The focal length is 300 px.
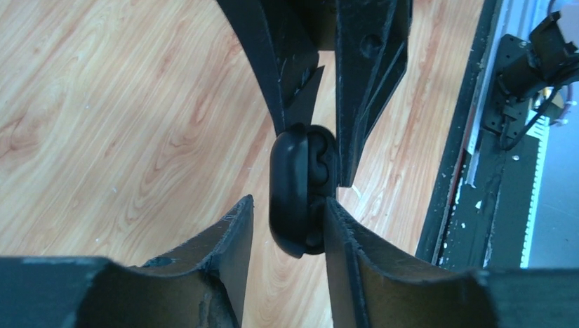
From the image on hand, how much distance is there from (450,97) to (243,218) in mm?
488

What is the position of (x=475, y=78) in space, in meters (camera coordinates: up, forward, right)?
(0.147, 0.517, 0.320)

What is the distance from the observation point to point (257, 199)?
1.361ft

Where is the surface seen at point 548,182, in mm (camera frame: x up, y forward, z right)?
(-29, 477, 415)

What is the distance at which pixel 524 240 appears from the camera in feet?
1.459

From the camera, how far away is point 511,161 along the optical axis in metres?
0.478

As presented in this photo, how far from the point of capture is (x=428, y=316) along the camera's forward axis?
0.050 metres

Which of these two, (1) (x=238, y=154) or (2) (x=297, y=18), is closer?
(2) (x=297, y=18)

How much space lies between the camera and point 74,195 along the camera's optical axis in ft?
1.268

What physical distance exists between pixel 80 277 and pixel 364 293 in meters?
0.068

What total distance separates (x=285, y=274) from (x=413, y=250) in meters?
0.183

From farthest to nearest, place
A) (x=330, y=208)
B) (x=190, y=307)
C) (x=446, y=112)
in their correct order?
(x=446, y=112)
(x=330, y=208)
(x=190, y=307)

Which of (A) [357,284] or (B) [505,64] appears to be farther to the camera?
(B) [505,64]

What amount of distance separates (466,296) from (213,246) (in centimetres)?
6.6

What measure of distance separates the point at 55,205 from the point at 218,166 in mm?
208

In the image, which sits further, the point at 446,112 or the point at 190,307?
the point at 446,112

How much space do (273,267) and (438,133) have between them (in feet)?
1.075

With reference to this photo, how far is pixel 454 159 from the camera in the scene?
473mm

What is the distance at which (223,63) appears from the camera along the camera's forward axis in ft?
1.519

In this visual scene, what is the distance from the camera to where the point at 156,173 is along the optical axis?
0.407 m

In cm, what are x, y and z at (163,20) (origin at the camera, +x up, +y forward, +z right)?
(22.1, 46.9, -19.4)

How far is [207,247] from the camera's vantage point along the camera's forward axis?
8.8cm

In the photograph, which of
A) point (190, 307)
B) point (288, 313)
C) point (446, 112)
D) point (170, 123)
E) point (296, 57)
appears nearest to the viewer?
point (190, 307)
